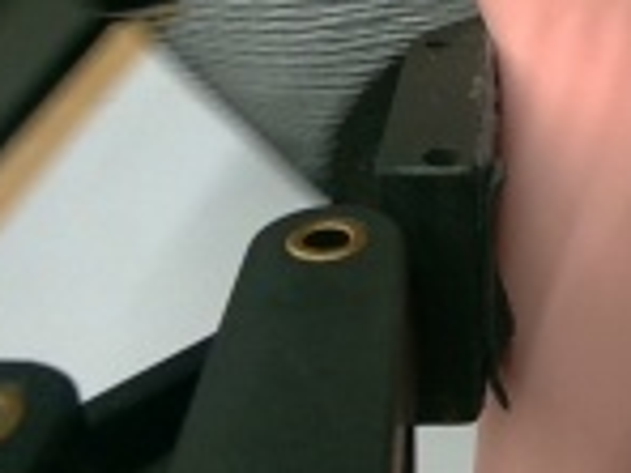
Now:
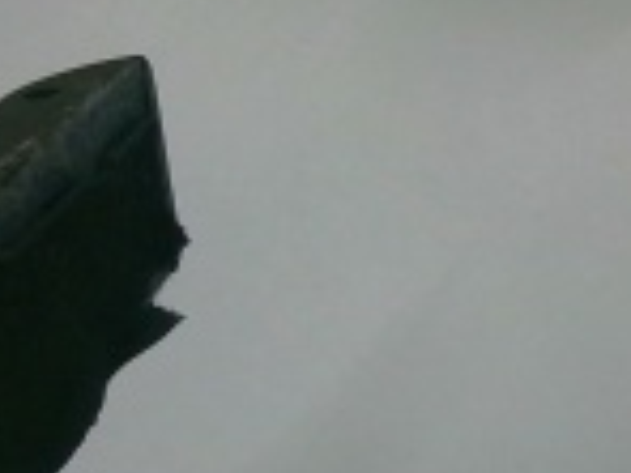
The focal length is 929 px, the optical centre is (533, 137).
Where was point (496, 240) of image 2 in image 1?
out of view
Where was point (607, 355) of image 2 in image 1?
out of view
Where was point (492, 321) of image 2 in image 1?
out of view
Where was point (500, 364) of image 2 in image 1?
out of view
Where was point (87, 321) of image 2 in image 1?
on the gripper
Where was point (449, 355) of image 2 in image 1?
out of view
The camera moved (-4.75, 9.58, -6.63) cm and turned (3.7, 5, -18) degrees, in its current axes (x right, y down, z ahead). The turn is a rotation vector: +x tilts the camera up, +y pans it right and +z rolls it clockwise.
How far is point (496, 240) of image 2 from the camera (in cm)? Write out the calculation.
Same point in image 1: out of view, so can't triangulate
Estimated depth ≈ 20.6 cm
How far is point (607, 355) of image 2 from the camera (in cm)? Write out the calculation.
Same point in image 1: out of view, so can't triangulate
Estimated depth ≈ 17.7 cm
